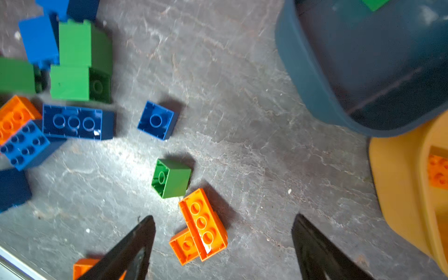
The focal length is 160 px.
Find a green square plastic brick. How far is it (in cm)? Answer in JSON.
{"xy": [171, 173], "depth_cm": 16.8}
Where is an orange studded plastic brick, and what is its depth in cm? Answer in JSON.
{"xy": [209, 233], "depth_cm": 18.0}
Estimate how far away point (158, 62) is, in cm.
18.9
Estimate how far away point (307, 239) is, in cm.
7.6
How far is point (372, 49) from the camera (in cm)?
18.5
